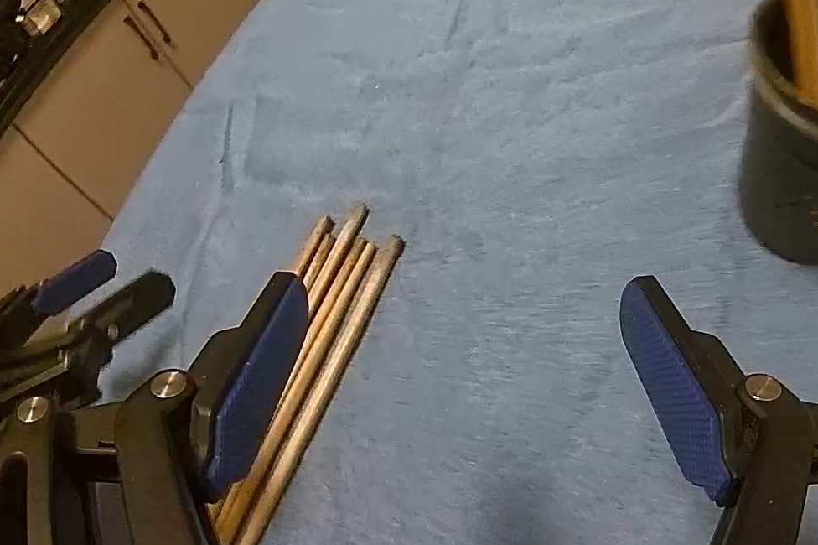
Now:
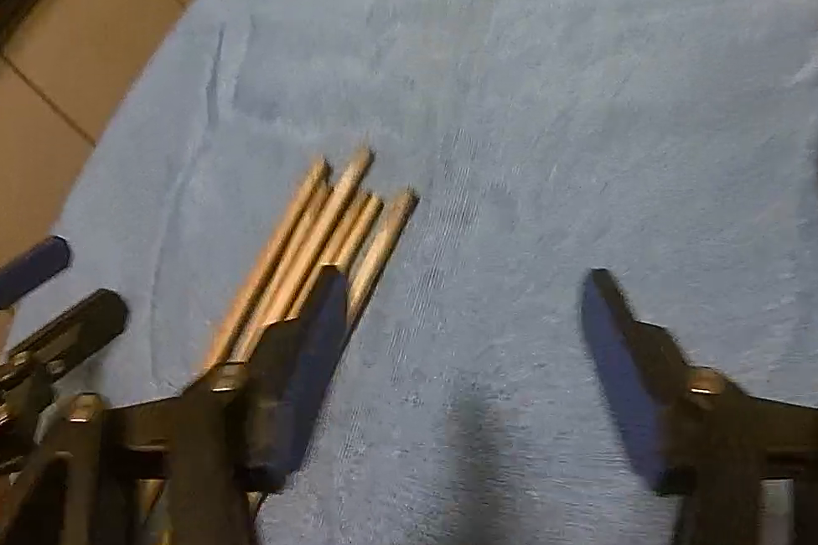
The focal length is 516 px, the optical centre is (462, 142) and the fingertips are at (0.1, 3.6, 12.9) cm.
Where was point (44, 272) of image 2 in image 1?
[93, 282]
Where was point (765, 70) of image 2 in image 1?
[693, 115]
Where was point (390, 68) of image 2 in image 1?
[379, 137]
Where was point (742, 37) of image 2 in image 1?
[674, 88]
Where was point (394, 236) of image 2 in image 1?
[386, 274]
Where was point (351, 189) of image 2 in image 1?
[350, 239]
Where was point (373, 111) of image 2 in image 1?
[365, 175]
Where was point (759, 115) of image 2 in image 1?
[687, 154]
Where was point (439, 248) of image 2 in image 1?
[422, 282]
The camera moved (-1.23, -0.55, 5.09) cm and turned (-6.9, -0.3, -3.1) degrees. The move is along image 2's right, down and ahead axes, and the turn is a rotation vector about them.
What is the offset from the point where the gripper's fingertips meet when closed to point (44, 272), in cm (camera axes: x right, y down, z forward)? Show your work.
In image 1: (93, 282)
Lens distortion: too large to triangulate
Depth by eye ~ 19.0 cm
Right of the camera ~ -21.1 cm
Down from the camera ~ 6.5 cm
From the fingertips = (right, down, depth) - fingertips = (-21.1, 6.5, 19.0) - (0.1, 3.6, 12.9) = (-21.2, 2.9, 6.1) cm
Between the fingers? no
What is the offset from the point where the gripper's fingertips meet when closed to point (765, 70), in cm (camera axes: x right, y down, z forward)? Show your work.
In image 1: (693, 115)
Lens distortion: too large to triangulate
Depth by eye ~ 21.1 cm
Right of the camera ~ 14.3 cm
Down from the camera ~ -3.4 cm
From the fingertips = (right, down, depth) - fingertips = (14.3, -3.4, 21.1) - (0.1, 3.6, 12.9) = (14.2, -7.0, 8.2) cm
Between the fingers? no
